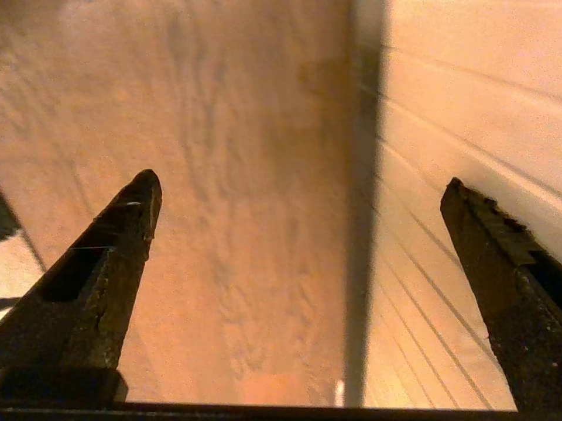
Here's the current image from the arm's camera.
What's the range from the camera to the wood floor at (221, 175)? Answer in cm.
It's roughly 47 cm from the lens.
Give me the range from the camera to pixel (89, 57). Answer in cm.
It's roughly 38 cm from the lens.
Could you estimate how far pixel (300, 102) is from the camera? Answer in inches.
The camera is 18 in from pixel (300, 102).
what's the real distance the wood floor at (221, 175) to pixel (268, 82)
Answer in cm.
It's about 13 cm.
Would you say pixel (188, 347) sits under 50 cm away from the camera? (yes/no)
no
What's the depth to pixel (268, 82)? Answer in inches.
Depth: 17 in.
